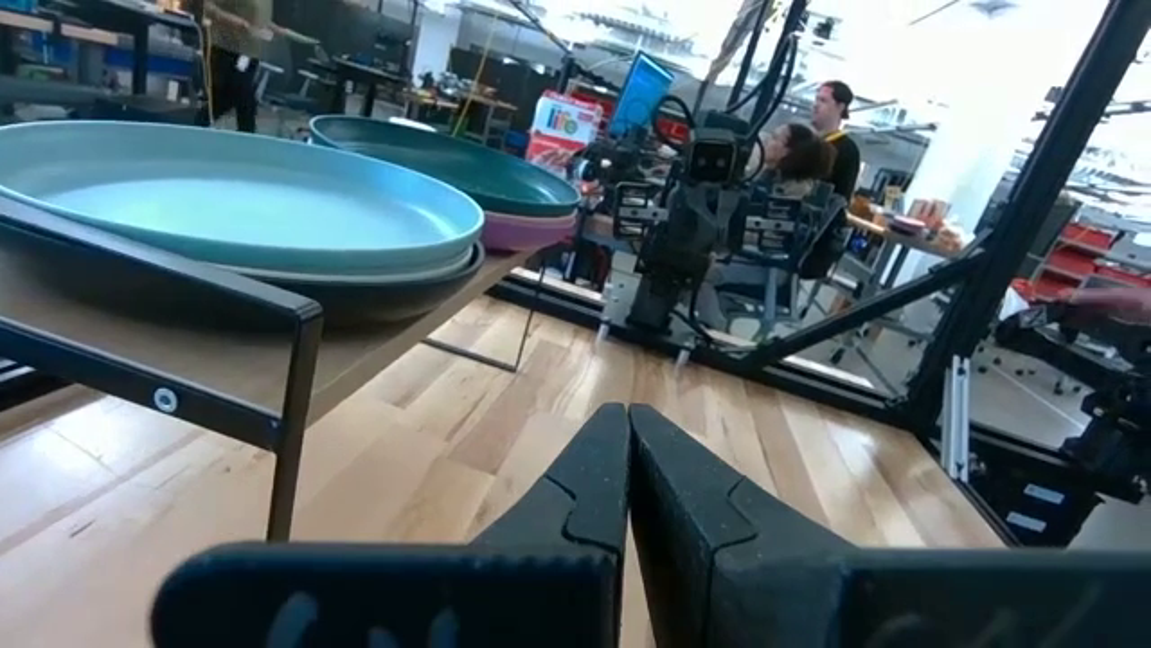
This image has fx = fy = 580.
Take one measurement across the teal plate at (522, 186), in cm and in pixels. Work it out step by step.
Real size ≈ 20.3 cm
Edge pixels: (313, 121), (574, 208)
Size in pixels = √((574 - 313)² + (208 - 121)²) = 275 px
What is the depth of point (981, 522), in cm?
58.6
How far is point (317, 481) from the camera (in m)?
0.368
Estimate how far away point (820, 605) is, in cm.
4.0
